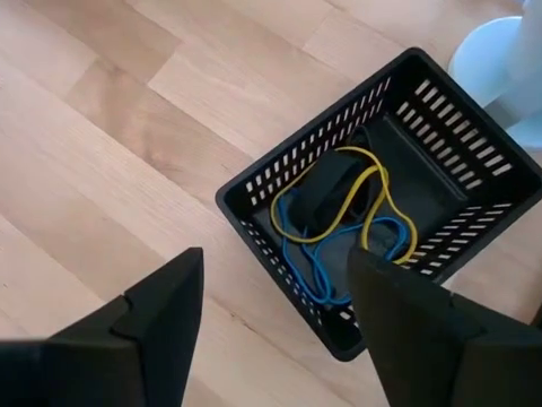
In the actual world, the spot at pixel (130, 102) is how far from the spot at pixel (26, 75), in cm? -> Approximately 8.9 cm.
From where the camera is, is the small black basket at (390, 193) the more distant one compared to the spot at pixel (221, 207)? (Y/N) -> Y
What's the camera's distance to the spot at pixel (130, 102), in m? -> About 0.272 m from the camera.
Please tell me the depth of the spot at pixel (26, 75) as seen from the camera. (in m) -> Estimated at 0.274 m.
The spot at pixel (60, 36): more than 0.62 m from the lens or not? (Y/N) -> N
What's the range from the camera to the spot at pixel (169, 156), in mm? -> The spot at pixel (169, 156) sits about 265 mm away.
